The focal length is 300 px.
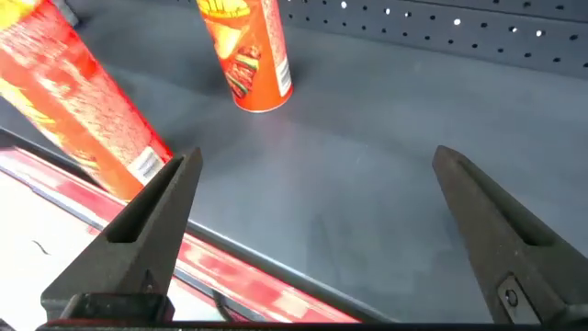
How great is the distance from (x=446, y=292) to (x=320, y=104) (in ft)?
0.657

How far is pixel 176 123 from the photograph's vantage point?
0.320 metres

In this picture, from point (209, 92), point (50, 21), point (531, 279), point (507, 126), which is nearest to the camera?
point (531, 279)

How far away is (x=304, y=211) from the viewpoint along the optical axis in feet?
0.794

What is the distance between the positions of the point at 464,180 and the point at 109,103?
0.654 ft

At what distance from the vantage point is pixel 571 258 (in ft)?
0.232

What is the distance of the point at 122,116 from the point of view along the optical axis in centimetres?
20.1

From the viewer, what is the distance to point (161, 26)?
447 millimetres

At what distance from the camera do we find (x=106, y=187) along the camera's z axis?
0.237m

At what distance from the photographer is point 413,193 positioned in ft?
0.791

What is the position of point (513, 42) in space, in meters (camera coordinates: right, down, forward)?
(0.220, -0.124, 0.301)

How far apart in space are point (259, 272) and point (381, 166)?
133 mm

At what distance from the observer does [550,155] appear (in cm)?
25.0

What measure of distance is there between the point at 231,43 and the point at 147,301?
233 mm

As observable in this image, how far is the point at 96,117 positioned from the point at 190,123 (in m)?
0.133

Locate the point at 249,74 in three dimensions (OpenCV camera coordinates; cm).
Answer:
(-4.1, -8.5, 28.0)

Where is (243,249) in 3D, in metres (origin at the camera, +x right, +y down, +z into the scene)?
(-0.037, 0.063, 0.227)

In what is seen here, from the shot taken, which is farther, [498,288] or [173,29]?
[173,29]

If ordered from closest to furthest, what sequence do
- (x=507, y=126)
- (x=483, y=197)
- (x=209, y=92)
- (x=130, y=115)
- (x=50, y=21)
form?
(x=483, y=197) → (x=50, y=21) → (x=130, y=115) → (x=507, y=126) → (x=209, y=92)

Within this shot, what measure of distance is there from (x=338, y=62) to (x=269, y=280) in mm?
251

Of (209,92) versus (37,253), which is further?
(37,253)

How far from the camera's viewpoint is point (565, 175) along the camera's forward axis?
0.238 meters

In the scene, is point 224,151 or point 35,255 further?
point 35,255
